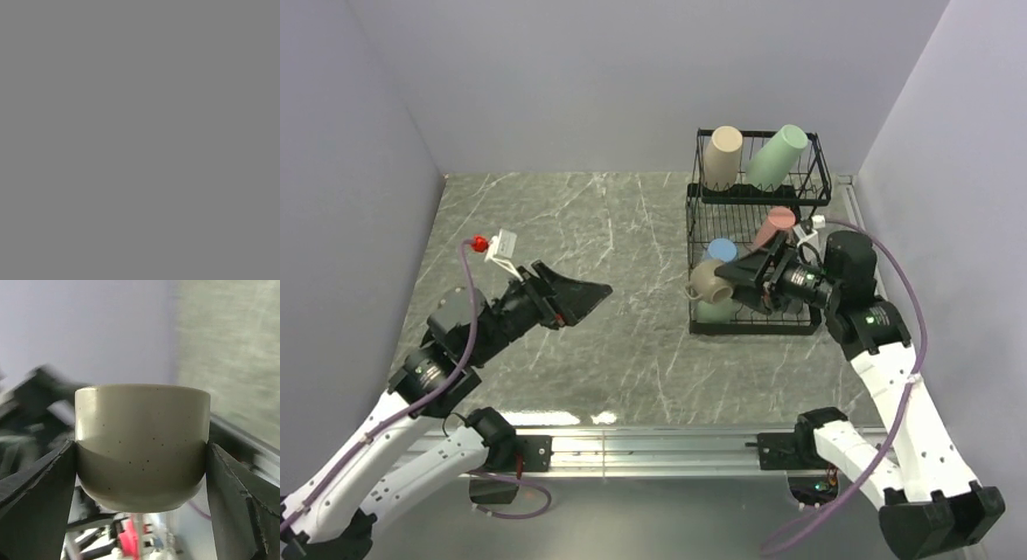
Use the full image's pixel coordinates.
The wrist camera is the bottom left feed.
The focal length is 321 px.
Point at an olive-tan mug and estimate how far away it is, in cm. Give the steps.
Position in the image: (142, 443)
Opposite edges: (142, 384), (142, 513)
Size in pixels = 513 − 384 = 129 px
Real size ≈ 5.4 cm
Distance = focal length × real size ÷ size in pixels = 321 × 5.4 ÷ 129 = 13.4 cm
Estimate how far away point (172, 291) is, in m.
0.828
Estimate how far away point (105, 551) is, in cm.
152.0
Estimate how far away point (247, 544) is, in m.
0.070
